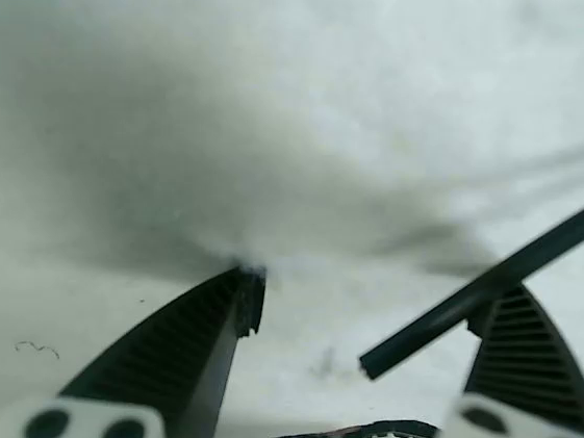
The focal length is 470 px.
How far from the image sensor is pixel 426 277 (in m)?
0.159

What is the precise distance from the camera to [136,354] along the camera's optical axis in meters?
0.094

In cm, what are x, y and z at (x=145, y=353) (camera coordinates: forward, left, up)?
(9.5, 3.0, -2.7)

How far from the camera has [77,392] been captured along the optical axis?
3.29 inches

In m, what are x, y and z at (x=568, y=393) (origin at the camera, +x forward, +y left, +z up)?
(0.084, -0.047, -0.030)

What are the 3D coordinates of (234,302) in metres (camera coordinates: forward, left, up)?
(0.121, 0.015, -0.021)

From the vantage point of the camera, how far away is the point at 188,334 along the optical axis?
0.102 metres

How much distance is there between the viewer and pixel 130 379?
0.089 metres

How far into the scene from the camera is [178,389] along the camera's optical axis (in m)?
0.089

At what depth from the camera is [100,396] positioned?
0.083 metres

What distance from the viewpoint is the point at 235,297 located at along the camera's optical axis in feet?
0.398

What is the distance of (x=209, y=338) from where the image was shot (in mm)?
103
